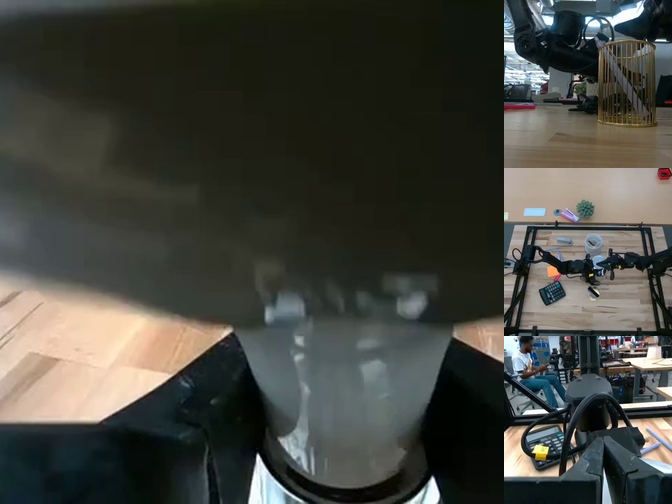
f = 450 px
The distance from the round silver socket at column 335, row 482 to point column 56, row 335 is 18.0 centimetres.
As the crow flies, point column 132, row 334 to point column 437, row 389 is 17.1 centimetres.
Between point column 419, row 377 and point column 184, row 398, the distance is 3.6 centimetres.
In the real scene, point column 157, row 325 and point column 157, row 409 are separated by 16.8 centimetres, point to point.
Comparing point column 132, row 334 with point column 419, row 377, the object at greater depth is point column 132, row 334.
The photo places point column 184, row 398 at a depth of 6.6 centimetres.
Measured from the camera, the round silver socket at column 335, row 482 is 8.1 centimetres away.
